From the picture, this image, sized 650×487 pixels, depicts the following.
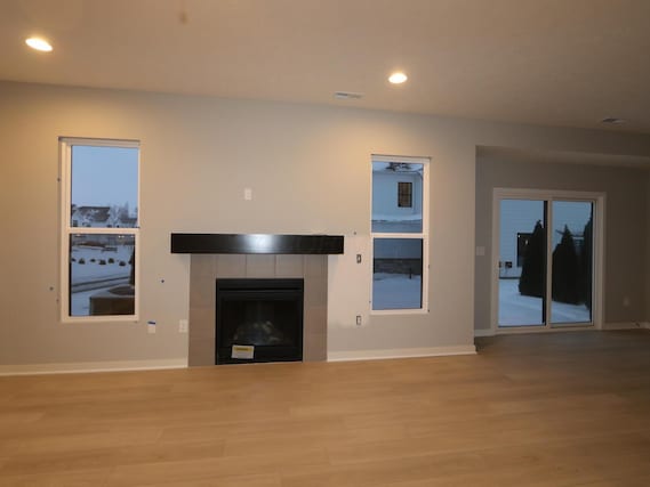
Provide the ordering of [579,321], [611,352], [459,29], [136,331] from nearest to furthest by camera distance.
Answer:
[459,29], [136,331], [611,352], [579,321]

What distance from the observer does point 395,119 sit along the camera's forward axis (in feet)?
13.0

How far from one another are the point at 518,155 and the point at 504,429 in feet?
11.4

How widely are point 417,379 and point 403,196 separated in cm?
194

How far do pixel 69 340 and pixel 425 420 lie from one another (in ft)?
10.6

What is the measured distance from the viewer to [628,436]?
239 centimetres

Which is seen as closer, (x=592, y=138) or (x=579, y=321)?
(x=592, y=138)

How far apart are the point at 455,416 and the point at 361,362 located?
1.29 m

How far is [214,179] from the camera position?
3.65 m

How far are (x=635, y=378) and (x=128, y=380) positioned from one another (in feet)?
15.4

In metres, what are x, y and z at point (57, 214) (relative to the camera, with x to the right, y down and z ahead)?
(-2.49, -0.27, 3.43)

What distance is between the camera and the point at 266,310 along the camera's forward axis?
12.7ft

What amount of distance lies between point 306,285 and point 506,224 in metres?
3.07

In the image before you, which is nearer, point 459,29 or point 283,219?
point 459,29

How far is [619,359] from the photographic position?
3948mm

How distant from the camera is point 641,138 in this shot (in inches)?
180

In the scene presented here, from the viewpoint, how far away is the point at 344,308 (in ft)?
12.7

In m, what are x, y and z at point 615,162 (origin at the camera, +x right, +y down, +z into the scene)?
(4.00, -1.12, 4.99)

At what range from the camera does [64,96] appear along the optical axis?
341cm

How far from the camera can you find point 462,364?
12.4 feet

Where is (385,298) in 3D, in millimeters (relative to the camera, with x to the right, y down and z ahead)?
(673, 609, 4039)

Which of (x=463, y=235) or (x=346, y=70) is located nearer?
(x=346, y=70)

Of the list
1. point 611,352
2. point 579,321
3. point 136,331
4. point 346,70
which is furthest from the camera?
point 579,321
